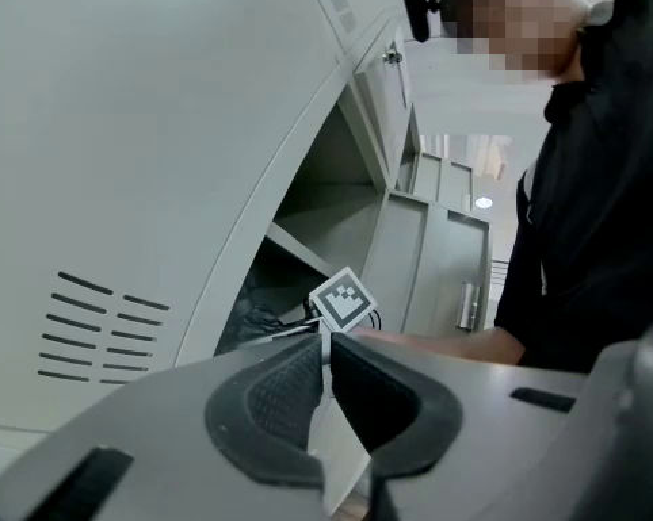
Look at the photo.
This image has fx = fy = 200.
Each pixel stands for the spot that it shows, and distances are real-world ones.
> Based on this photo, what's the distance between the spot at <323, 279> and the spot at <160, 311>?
About 34 cm.
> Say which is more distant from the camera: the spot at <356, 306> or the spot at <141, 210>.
It would be the spot at <356, 306>.
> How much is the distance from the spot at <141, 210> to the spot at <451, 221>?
They're about 51 cm apart.
